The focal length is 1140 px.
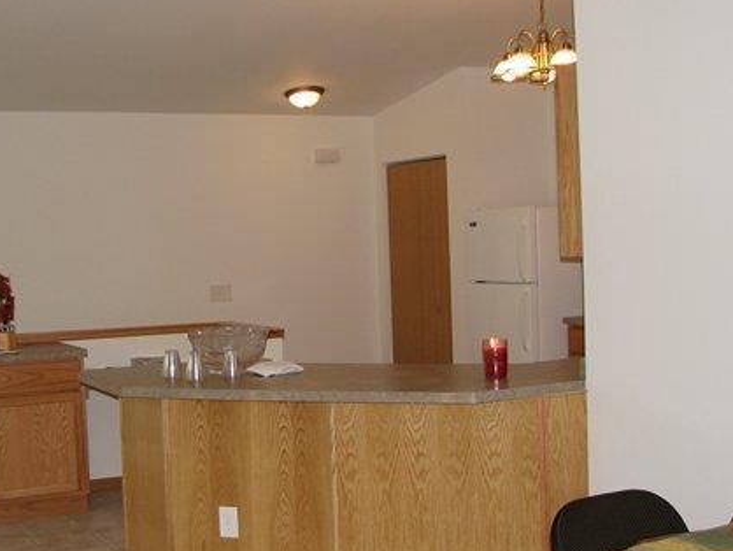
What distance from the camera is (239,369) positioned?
4435 mm

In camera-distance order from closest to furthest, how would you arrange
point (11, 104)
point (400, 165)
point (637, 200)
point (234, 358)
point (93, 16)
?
1. point (637, 200)
2. point (234, 358)
3. point (93, 16)
4. point (11, 104)
5. point (400, 165)

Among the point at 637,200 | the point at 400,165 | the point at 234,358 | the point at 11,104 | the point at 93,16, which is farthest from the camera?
the point at 400,165

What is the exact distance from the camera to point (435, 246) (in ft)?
27.3

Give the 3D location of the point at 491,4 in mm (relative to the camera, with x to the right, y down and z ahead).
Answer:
(718, -1554, 6538)

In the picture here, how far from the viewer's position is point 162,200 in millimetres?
7865

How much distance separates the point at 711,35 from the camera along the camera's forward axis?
3285 mm

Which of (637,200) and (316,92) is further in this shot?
(316,92)

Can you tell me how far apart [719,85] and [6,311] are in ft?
13.1

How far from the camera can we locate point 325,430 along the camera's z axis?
3.99 m

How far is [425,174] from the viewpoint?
8378mm

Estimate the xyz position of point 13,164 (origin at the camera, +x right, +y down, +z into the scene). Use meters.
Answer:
(-2.31, -0.73, 7.31)

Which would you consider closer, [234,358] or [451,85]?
[234,358]

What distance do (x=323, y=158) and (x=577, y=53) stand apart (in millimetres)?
4947

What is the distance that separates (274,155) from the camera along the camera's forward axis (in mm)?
8352

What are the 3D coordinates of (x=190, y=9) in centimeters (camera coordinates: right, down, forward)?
(-94, -141, 597)

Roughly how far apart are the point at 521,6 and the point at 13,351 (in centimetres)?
344

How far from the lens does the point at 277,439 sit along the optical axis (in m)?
4.07

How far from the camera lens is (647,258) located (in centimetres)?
353

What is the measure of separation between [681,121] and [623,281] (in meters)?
0.54

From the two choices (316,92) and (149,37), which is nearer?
(149,37)

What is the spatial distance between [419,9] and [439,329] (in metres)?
2.63

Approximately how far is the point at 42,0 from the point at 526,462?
3391 millimetres
